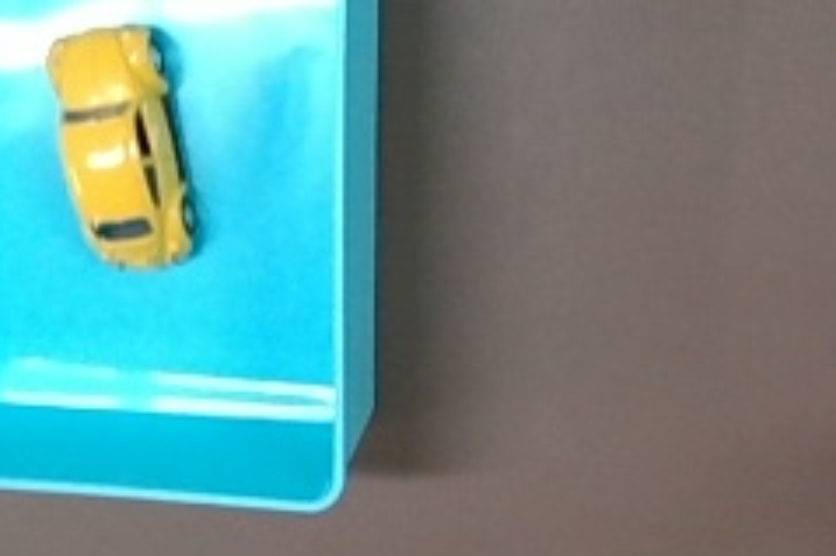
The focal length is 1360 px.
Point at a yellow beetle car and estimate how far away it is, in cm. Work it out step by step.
Location: (106, 71)
Edge pixels: (96, 28), (146, 268)
Size in pixels = √((146 − 96)² + (268 − 28)²) = 245 px
Real size ≈ 10.3 cm
Depth = focal length × real size ÷ size in pixels = 1360 × 10.3 ÷ 245 = 57.2 cm
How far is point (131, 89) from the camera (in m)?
0.578
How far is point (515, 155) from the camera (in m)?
0.603
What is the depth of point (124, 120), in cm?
57.6
